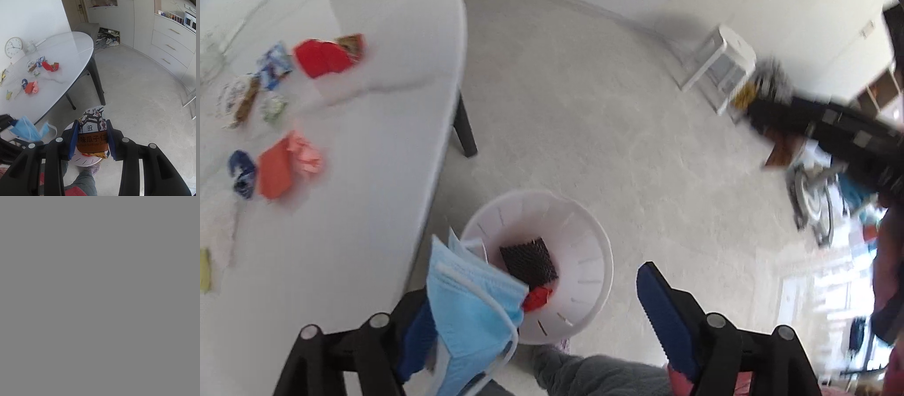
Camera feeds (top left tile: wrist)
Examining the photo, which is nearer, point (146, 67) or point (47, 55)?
point (47, 55)

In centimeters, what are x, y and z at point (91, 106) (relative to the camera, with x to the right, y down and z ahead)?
(-7.5, 10.5, 112.0)

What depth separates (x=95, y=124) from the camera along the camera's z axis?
110mm

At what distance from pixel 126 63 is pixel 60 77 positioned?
1.42 m

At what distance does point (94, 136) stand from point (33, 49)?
977 mm

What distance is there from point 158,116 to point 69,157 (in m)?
1.17

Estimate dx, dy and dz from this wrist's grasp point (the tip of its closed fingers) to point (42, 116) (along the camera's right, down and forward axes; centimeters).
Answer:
(-18.6, 2.6, 15.5)

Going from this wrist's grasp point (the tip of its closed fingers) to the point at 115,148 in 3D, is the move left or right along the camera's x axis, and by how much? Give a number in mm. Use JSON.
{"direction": "right", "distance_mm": 23}

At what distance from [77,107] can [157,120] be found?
992 mm

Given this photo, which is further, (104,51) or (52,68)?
(104,51)

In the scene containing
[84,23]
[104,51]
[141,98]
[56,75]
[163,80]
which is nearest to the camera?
[56,75]

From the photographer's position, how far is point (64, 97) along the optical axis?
1233 mm

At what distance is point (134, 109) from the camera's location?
103.5 centimetres

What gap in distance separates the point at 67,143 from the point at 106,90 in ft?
3.86

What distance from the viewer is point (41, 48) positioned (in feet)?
2.21

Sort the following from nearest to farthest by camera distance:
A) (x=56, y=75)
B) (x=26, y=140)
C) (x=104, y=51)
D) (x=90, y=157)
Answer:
(x=26, y=140), (x=56, y=75), (x=90, y=157), (x=104, y=51)

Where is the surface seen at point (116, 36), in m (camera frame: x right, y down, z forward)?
(0.480, -1.468, 1.834)

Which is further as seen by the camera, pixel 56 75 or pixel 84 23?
pixel 84 23

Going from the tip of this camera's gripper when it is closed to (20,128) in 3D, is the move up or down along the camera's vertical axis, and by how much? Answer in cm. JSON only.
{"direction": "down", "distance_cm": 3.9}

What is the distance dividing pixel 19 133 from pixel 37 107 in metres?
0.16

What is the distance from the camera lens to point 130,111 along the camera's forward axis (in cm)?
102.8

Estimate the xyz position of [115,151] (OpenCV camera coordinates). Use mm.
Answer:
(15, 45, 68)

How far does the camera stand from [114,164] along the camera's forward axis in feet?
2.41

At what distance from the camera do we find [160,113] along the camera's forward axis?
0.95 metres

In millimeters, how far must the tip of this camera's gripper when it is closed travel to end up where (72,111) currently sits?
1028

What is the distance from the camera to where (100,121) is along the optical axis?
11.1 cm

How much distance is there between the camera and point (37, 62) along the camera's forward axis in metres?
0.42
